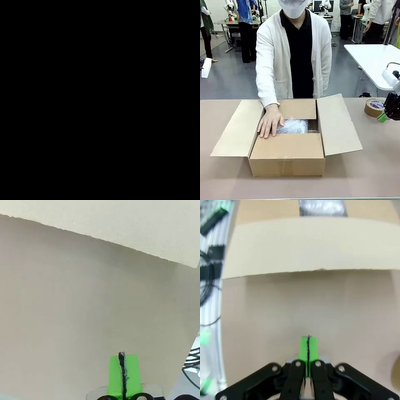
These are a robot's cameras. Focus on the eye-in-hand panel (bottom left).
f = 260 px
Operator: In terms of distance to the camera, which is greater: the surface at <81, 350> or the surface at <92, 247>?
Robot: surface at <81, 350>
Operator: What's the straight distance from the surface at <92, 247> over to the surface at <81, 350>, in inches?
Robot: 6.7
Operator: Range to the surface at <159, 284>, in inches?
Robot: 14.7
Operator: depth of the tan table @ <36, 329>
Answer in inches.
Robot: 16.4
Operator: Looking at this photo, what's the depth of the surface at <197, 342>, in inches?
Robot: 21.2
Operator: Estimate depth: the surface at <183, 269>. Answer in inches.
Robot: 14.3
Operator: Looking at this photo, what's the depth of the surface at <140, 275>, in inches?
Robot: 14.6
